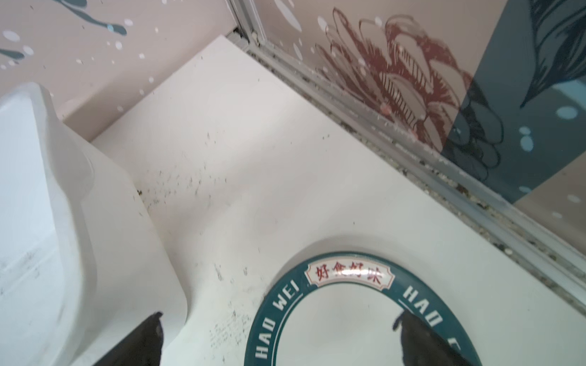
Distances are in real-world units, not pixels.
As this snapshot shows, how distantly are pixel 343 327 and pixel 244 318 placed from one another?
9.8 centimetres

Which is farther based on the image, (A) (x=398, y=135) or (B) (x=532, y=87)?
(A) (x=398, y=135)

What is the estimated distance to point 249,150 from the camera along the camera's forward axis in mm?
325

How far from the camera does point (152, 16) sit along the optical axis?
1.318ft

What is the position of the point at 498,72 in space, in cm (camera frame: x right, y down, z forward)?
(15.3, -7.7, 18.8)

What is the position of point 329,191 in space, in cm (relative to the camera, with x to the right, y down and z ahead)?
(4.1, 1.0, 27.3)

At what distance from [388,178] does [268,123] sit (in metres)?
0.17

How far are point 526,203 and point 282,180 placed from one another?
0.25m

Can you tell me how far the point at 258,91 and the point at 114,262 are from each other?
0.937 ft

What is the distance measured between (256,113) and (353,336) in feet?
0.94

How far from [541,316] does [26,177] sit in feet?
1.82

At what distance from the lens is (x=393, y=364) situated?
19.5 centimetres

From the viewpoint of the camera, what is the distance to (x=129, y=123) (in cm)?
42.2

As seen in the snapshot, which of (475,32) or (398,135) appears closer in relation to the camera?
(475,32)

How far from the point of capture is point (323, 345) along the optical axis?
0.21m

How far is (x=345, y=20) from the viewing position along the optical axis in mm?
276

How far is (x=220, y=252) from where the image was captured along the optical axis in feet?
0.89

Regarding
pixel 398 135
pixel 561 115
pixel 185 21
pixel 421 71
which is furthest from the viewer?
pixel 185 21

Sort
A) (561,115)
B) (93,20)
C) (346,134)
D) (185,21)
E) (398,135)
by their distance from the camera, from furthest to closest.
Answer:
1. (185,21)
2. (93,20)
3. (398,135)
4. (346,134)
5. (561,115)

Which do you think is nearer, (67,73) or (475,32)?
(475,32)

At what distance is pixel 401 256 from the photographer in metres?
0.23

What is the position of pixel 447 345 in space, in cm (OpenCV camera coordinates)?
(4.8, 4.8, 7.6)

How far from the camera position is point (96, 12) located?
0.36 metres
